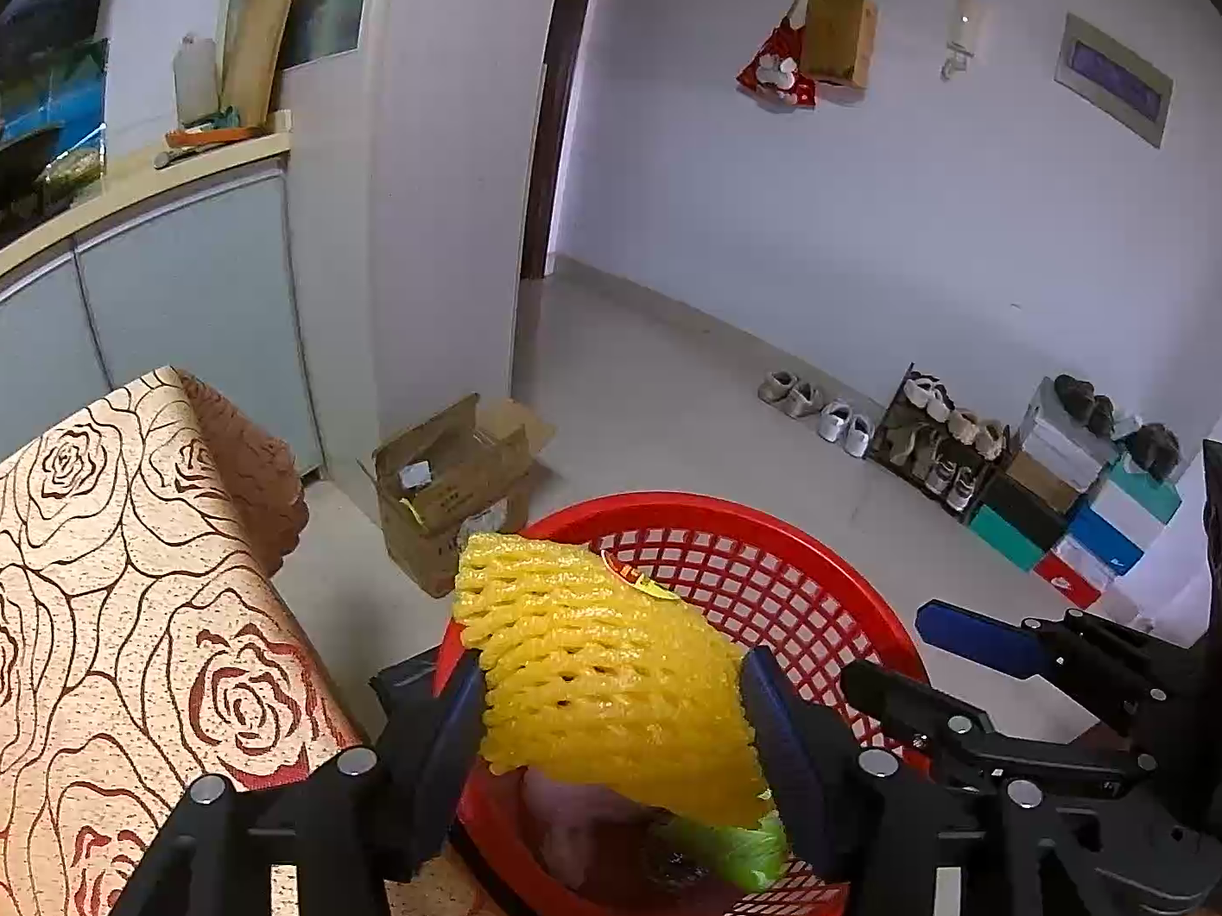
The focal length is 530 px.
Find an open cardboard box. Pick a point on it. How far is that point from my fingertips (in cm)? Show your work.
Where the fingertips would meet: pixel (611, 668), depth: about 13.1 cm
Open cardboard box: pixel (450, 491), depth: about 86.8 cm
Forward = object depth - fingertip depth = 86.8 - 13.1 = 73.7 cm
Right of the fingertips: about -27.3 cm
Down from the fingertips: about -9.8 cm
Distance = sqrt(forward^2 + right^2 + down^2) = sqrt(73.7^2 + (-27.3)^2 + (-9.8)^2) = 79.2 cm
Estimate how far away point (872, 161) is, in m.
1.194
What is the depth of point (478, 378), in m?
0.966
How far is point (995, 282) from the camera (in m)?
1.164
